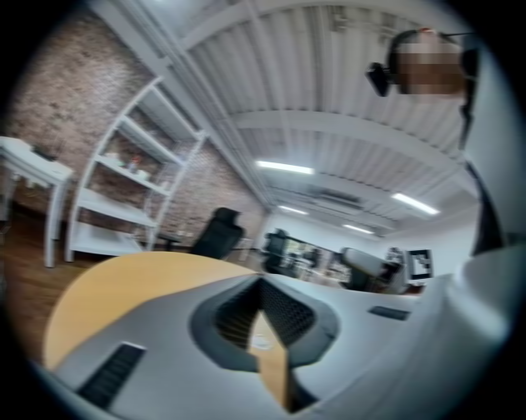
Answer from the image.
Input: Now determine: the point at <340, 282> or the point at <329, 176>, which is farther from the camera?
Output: The point at <329, 176>.
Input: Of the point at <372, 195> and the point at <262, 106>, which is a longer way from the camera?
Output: The point at <372, 195>.
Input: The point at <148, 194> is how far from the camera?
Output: About 1.47 m.
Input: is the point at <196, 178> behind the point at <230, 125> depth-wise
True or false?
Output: True.
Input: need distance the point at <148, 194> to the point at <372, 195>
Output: About 4.47 m.
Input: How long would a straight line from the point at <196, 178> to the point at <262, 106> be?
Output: About 1.82 m.
